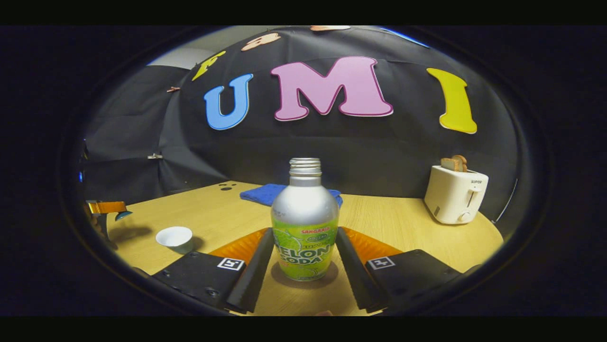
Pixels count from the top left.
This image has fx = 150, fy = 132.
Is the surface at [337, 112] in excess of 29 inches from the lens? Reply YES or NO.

NO

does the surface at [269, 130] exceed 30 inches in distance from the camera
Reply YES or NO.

NO

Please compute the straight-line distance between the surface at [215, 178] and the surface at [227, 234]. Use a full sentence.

The 3D distance between the surface at [215, 178] and the surface at [227, 234] comes to 24.5 inches.

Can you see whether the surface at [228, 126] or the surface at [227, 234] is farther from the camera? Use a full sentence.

Of the surface at [228, 126] and the surface at [227, 234], the one sitting further away is the surface at [228, 126].

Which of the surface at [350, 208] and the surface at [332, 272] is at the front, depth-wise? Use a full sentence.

Of the two, the surface at [350, 208] and the surface at [332, 272], the one nearest the camera is the surface at [332, 272].

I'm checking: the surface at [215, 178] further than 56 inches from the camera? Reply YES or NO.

NO

